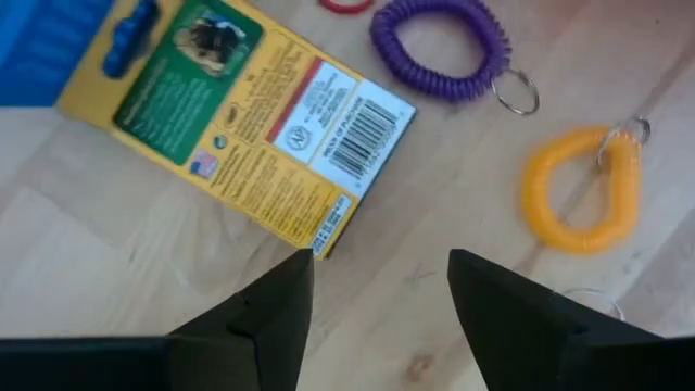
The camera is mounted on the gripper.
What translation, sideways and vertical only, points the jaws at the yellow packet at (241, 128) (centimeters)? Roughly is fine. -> Correction is 5 cm left and 3 cm up.
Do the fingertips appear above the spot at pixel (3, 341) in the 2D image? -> Yes.
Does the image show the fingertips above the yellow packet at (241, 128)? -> No.
